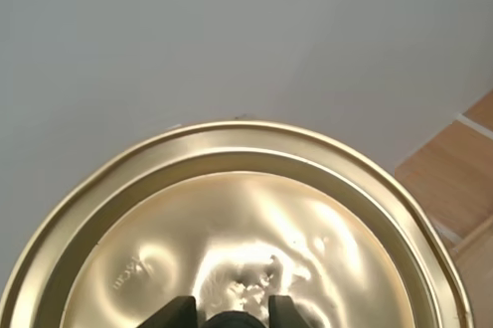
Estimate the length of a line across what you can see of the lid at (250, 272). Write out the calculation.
Physical size ~ 15.4 cm
Edges: (26, 247), (465, 296)
Apparent size = sqrt((465 - 26)**2 + (296 - 247)**2) = 442 px
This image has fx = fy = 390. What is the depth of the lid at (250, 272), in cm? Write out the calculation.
Distance = focal length * physical size / apparent size = 390 * 15.4 / 442 = 13.6 cm
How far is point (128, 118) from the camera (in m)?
0.286
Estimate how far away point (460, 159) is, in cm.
58.3
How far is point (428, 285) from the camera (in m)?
0.136
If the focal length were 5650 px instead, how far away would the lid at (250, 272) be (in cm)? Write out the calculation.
Distance = focal length * physical size / apparent size = 5650 * 15.4 / 442 = 196.9 cm
